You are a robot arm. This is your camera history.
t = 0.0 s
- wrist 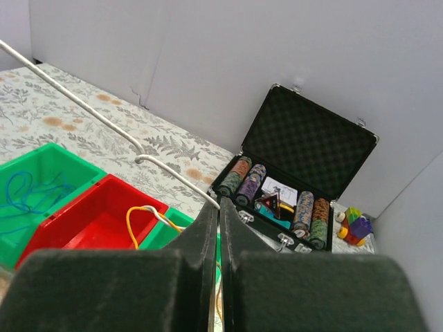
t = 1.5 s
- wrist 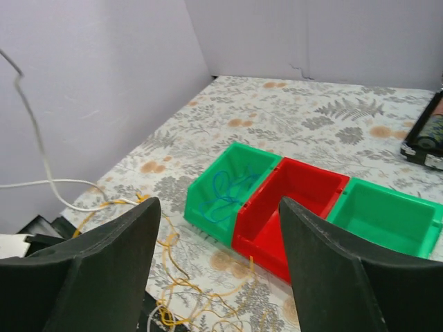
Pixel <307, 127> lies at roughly 25.7 in from the camera.
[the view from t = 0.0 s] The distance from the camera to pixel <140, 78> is 31.8 in.
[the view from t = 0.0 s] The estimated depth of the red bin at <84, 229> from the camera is 17.6 in.
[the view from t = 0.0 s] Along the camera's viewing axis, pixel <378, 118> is 27.3 in out.
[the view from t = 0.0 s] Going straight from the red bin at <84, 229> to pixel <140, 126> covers 15.0 in.
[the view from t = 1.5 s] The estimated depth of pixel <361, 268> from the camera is 2.5 in.
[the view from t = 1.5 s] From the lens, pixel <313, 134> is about 24.8 in away.
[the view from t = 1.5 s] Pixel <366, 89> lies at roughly 27.4 in from the camera.
